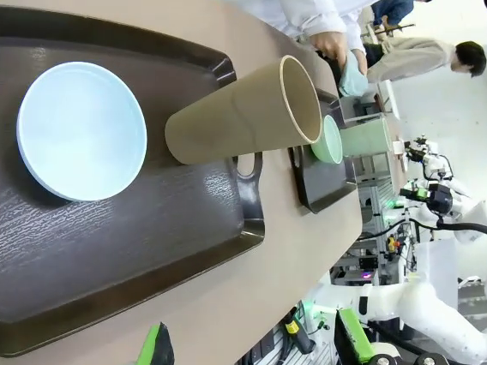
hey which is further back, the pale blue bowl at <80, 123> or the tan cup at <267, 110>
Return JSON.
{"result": "tan cup"}
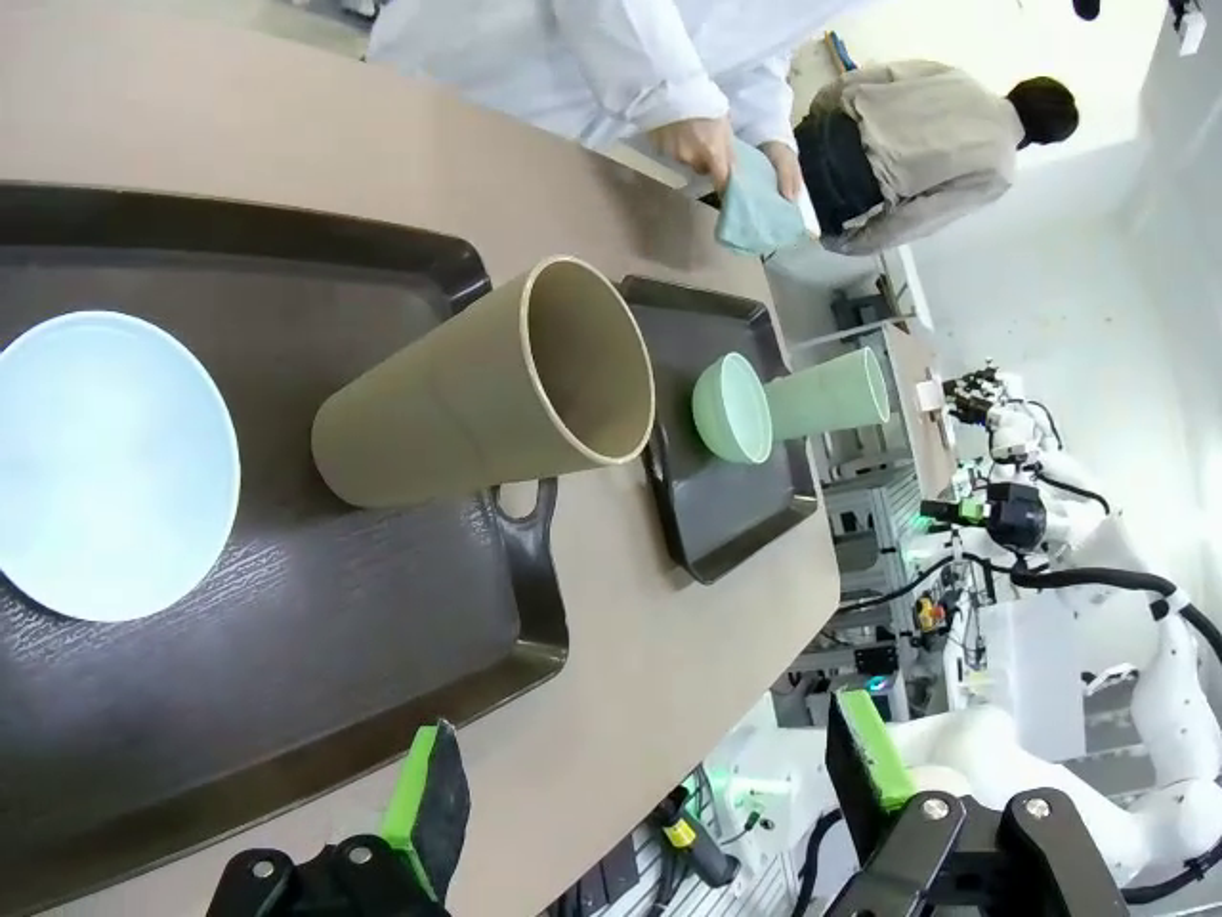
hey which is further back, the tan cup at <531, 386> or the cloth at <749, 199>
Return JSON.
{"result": "cloth"}
